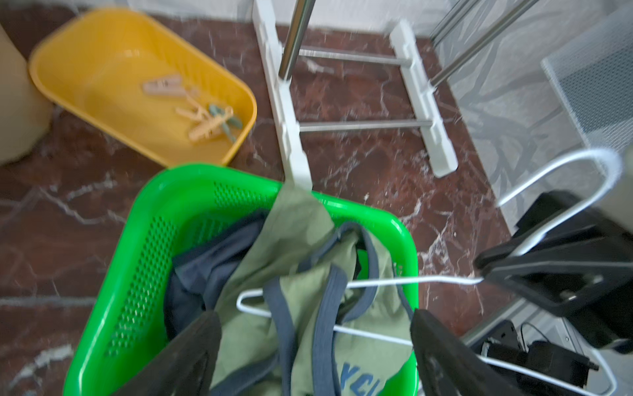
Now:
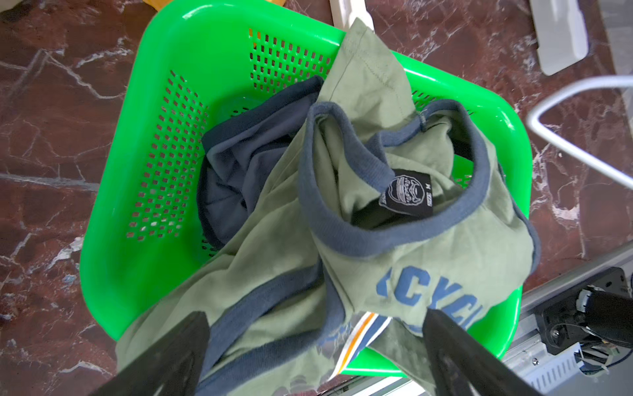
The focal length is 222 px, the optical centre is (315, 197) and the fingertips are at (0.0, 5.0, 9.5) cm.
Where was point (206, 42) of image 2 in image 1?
[181, 193]
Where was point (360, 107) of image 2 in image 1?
[294, 230]
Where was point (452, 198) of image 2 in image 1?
[350, 302]
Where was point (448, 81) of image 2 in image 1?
[355, 207]
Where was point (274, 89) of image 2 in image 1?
[232, 211]
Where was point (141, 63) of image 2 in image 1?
[132, 220]
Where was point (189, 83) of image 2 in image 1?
[166, 219]
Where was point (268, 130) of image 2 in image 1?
[226, 248]
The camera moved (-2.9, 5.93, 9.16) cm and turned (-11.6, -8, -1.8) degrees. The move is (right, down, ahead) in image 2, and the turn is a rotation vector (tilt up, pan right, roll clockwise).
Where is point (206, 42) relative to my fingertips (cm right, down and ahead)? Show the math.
Same point in image 1: (181, 193)
Lens distortion: small, but non-square pixels can throw off triangulation
Depth ≈ 19.2 cm
Right of the camera ≈ -9.4 cm
Down from the camera ≈ -12.5 cm
From the fingertips = (right, down, depth) − fingertips = (-9.4, -12.5, 19.2) − (0.0, 5.0, 9.5) = (-9.4, -17.5, 9.7) cm
Would the fingertips close on that exact spot? no
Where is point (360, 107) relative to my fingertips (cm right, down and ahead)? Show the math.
Same point in image 1: (294, 230)
Lens distortion: small, but non-square pixels can throw off triangulation
Depth ≈ 20.5 cm
Right of the camera ≈ 4.2 cm
Down from the camera ≈ -7.7 cm
From the fingertips = (right, down, depth) − fingertips = (4.2, -7.7, 20.5) − (0.0, 5.0, 9.5) = (4.2, -12.7, 11.0) cm
Would the fingertips close on that exact spot? no
